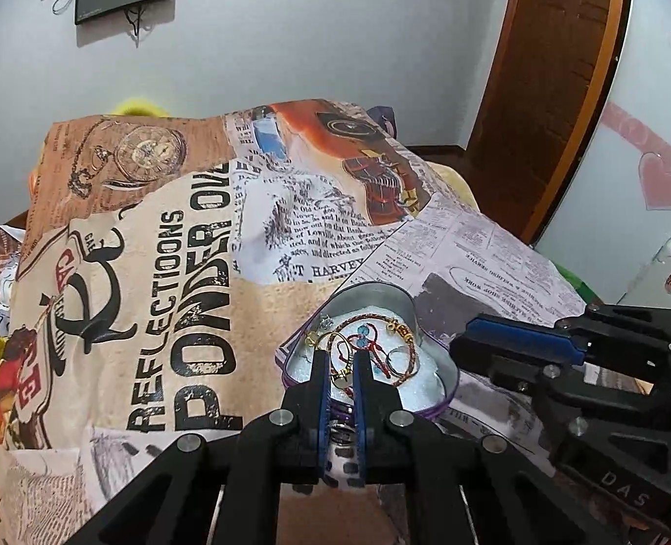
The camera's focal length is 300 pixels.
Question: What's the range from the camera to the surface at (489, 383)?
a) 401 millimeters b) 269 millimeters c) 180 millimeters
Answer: c) 180 millimeters

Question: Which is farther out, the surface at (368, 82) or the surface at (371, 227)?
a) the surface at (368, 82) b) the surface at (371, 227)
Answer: a) the surface at (368, 82)

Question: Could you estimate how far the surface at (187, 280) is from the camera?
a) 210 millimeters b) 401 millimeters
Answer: a) 210 millimeters

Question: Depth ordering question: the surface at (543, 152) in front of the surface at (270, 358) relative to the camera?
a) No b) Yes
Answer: a) No

